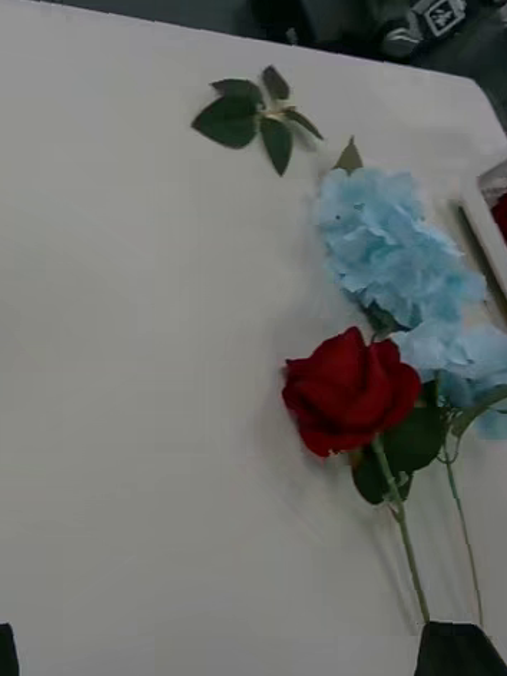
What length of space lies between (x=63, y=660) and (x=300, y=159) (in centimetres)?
45.0

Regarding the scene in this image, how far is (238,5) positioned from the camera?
86.09 inches

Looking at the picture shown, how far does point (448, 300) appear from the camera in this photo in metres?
0.484

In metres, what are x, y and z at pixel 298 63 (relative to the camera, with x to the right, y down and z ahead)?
(0.047, -0.289, 0.605)

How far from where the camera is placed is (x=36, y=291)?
0.303 m

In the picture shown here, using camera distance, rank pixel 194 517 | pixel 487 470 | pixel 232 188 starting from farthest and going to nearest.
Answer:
pixel 487 470, pixel 232 188, pixel 194 517

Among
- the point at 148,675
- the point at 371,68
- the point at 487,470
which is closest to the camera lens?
the point at 148,675

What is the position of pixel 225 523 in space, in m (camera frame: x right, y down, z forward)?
(-0.017, 0.111, 0.331)

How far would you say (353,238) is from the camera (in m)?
0.485

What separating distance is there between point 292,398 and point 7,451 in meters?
0.197

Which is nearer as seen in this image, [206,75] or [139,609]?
[139,609]

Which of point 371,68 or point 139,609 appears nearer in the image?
point 139,609

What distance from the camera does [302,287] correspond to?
46.7 centimetres

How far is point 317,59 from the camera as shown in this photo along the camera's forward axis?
63.6 centimetres

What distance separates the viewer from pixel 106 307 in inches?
12.97

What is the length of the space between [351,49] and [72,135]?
85.26 inches

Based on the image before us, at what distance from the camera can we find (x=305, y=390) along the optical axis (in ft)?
1.245

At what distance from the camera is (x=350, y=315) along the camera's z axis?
499 mm

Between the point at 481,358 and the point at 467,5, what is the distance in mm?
1801

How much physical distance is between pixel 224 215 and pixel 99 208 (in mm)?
110

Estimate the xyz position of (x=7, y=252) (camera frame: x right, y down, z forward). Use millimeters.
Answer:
(-133, -46, 299)

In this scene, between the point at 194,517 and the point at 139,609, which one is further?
the point at 194,517

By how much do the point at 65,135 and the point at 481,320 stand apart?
52.2 cm
